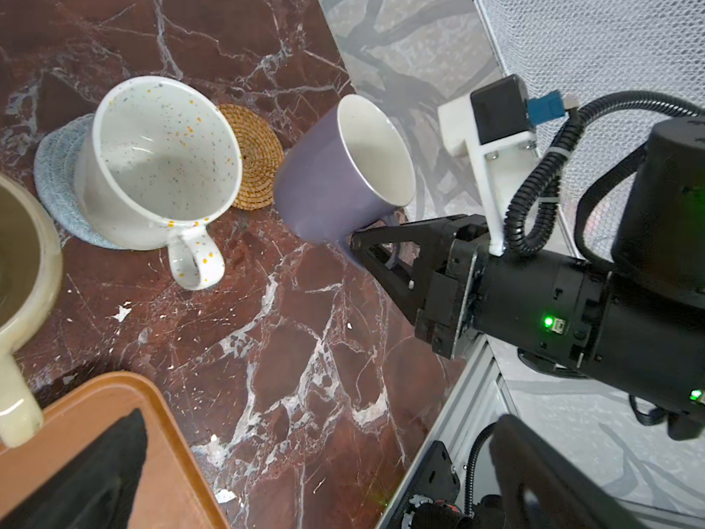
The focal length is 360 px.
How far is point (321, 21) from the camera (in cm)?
52.2
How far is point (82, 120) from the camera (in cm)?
27.8
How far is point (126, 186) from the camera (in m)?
0.29
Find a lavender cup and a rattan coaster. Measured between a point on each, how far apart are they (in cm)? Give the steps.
Lavender cup: pixel (345, 173), depth ≈ 24.1 cm
Rattan coaster: pixel (257, 140), depth ≈ 38.9 cm
Difference in the image plane ≈ 10.1 cm
Depth difference = 38.9 − 24.1 = 14.8 cm
Distance = √(difference in the image plane² + depth difference²) = √(10.1² + 14.8²) = 17.9 cm
